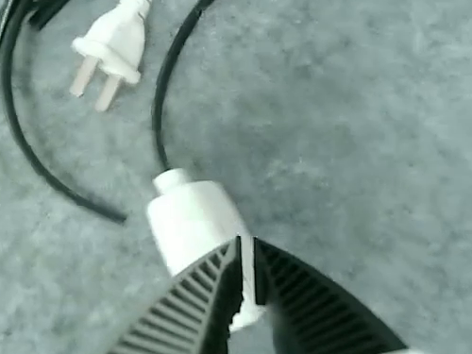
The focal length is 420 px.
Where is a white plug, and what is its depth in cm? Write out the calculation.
Pixel: (112, 45)
Opposite edges: (85, 35), (143, 45)
Size in pixels = √((143 − 85)² + (45 − 35)²) = 59 px
Real size ≈ 2.2 cm
Depth = focal length × real size / size in pixels = 420 × 2.2 / 59 = 15.7 cm
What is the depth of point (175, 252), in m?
0.144
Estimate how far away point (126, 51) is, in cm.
16.0
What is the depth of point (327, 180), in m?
0.167
